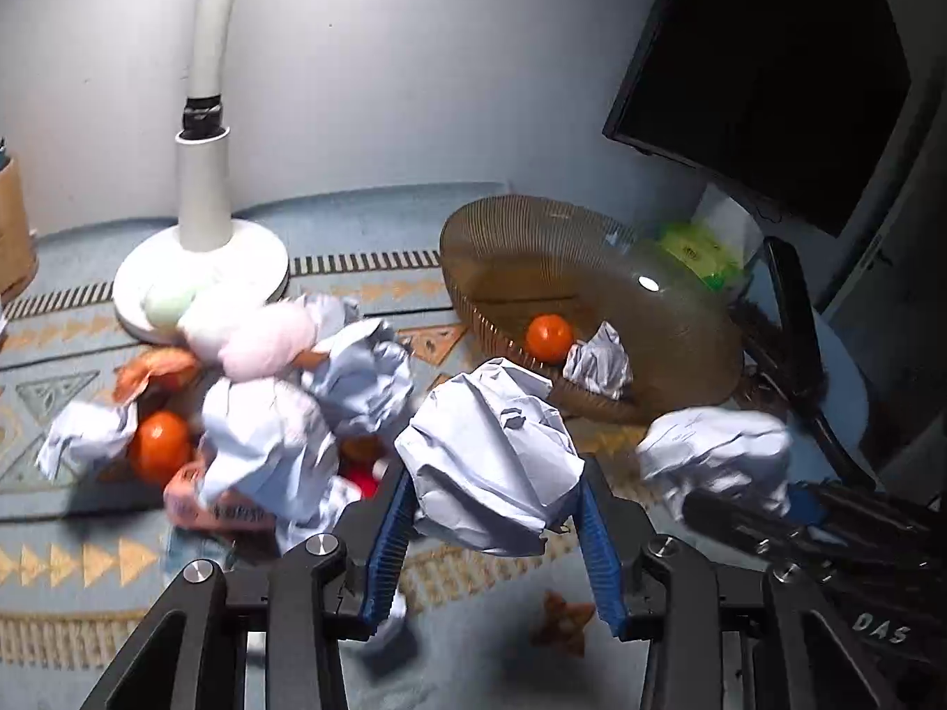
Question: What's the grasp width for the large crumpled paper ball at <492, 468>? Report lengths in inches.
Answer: Roughly 1.8in.

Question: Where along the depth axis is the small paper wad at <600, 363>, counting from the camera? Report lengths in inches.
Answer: Roughly 11.9in.

